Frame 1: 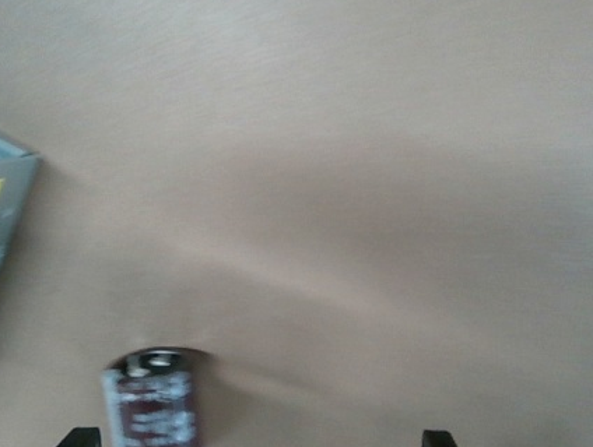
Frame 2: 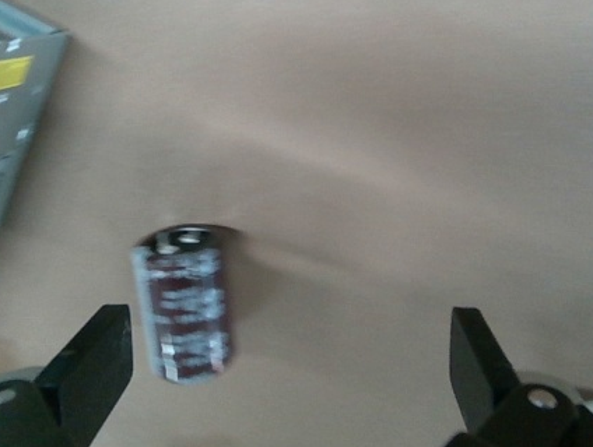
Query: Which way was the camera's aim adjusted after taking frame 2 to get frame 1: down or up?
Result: up
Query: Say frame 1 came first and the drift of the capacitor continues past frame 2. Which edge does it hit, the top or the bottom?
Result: the top
